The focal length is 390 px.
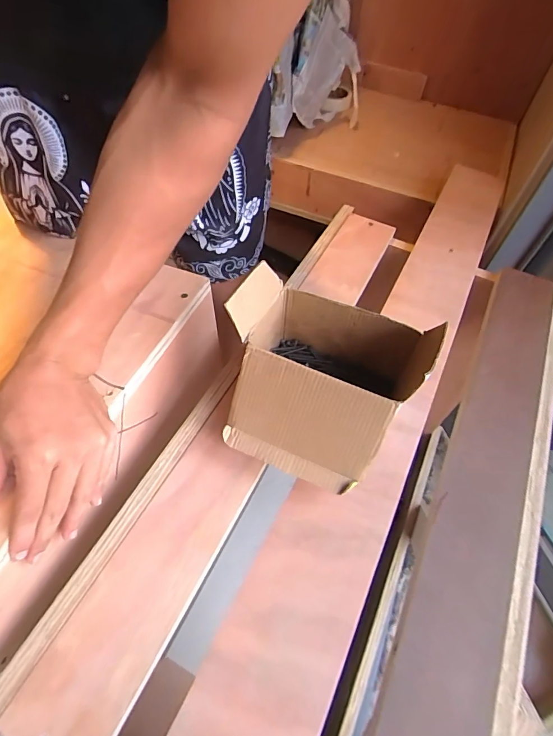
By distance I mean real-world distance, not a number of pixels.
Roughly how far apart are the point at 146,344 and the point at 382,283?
13.90 inches

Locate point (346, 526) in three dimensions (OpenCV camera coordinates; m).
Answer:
(0.065, 0.147, 0.361)

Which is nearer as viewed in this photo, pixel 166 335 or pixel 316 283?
pixel 166 335

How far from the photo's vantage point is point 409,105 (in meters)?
1.065

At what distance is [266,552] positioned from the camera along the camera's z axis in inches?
14.13

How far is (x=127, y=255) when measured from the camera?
0.992 ft

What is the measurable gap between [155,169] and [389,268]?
41.8 cm

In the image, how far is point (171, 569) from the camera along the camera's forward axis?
34.3cm

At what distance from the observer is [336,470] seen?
363 millimetres

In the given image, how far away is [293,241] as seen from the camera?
136.1 centimetres

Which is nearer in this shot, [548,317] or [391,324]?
[391,324]

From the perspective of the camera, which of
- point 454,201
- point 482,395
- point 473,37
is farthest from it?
point 473,37

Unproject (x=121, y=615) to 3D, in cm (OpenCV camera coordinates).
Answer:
(-12.8, 20.5, 32.3)

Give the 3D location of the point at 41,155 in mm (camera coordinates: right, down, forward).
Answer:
(-255, -231, 424)

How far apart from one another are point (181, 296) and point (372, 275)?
0.302 meters

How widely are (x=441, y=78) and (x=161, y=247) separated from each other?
114.6 cm

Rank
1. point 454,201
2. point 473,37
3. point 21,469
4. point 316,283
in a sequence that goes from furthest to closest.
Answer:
point 473,37 → point 454,201 → point 316,283 → point 21,469

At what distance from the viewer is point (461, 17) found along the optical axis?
1022 millimetres

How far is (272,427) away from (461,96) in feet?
3.826

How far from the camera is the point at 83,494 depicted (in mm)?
328

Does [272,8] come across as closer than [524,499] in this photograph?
Yes

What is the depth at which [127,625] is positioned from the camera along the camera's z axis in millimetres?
320

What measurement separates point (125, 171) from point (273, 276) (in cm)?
16.4
